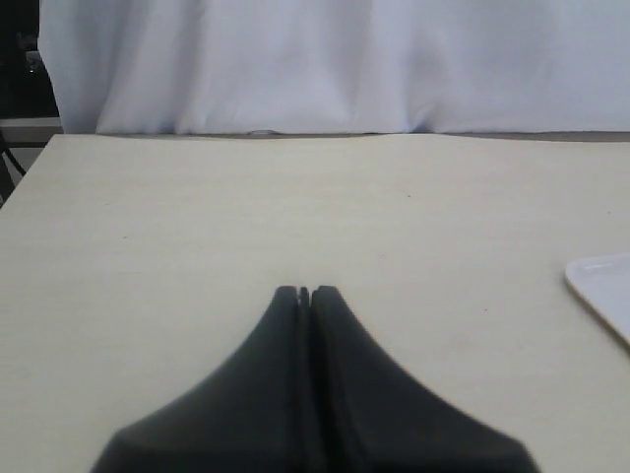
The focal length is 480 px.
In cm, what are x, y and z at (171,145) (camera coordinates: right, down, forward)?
(-18.9, -9.2, 64.9)

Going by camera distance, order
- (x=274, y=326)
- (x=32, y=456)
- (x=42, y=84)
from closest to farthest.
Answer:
(x=274, y=326) < (x=32, y=456) < (x=42, y=84)

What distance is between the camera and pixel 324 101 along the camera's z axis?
0.672 m

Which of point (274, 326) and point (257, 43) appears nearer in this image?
point (274, 326)

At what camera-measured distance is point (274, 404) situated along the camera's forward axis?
0.215 feet

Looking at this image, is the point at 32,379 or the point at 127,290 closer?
the point at 32,379

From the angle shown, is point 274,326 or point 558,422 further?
point 558,422

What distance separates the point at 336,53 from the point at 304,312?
591 mm

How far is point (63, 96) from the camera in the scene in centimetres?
64.2

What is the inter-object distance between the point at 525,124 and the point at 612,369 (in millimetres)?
442

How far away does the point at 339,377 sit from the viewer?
0.075 metres

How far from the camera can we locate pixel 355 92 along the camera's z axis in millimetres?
671

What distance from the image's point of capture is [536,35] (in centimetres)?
63.6

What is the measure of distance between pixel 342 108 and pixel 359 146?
0.059 metres

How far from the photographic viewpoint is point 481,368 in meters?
0.347

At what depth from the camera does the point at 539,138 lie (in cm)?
71.7

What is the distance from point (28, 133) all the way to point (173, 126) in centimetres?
20.7

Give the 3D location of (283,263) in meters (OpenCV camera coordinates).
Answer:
(-0.027, 0.045, 0.442)

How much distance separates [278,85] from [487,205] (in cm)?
31.4

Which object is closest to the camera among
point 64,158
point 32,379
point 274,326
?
point 274,326

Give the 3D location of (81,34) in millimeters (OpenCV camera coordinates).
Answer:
(-286, -221, 603)

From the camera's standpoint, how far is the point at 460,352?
0.359m

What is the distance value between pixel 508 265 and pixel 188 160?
39.3 centimetres
